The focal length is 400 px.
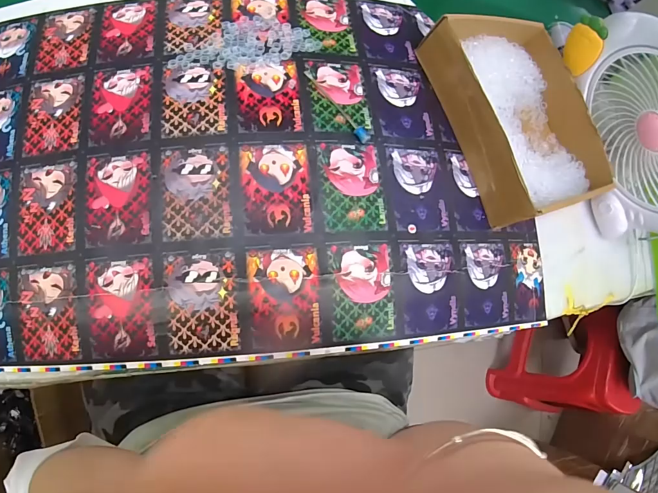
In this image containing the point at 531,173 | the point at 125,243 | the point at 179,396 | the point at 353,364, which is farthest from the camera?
the point at 353,364

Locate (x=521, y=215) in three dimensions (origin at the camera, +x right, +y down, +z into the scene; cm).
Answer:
(17.7, -3.3, 33.3)

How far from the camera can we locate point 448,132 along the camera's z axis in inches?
15.07

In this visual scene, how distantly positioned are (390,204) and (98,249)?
0.827 feet

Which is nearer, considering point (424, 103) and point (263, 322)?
point (263, 322)

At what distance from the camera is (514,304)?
0.37 metres

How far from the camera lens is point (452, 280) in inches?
13.93

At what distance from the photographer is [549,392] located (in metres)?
0.96

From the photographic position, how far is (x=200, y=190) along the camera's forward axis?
0.31 metres

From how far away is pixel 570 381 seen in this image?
2.902 feet

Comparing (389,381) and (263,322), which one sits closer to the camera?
(263,322)

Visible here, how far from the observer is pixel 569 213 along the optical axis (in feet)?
1.35

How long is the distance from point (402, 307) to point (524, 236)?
16.9 centimetres

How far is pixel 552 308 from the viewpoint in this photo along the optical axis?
385 mm

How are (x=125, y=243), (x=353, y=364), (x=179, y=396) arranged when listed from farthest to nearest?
(x=353, y=364) → (x=179, y=396) → (x=125, y=243)

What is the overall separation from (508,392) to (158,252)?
1.16 m

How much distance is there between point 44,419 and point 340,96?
520mm

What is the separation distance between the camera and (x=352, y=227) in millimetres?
336

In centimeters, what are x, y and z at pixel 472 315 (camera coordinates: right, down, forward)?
(14.0, 6.2, 35.9)

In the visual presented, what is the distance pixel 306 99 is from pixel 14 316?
0.32 m

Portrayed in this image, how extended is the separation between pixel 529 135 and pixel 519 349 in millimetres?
841

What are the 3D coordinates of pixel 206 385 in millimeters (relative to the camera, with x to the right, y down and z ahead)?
(-139, 158, 416)

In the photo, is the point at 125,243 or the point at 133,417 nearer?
the point at 125,243
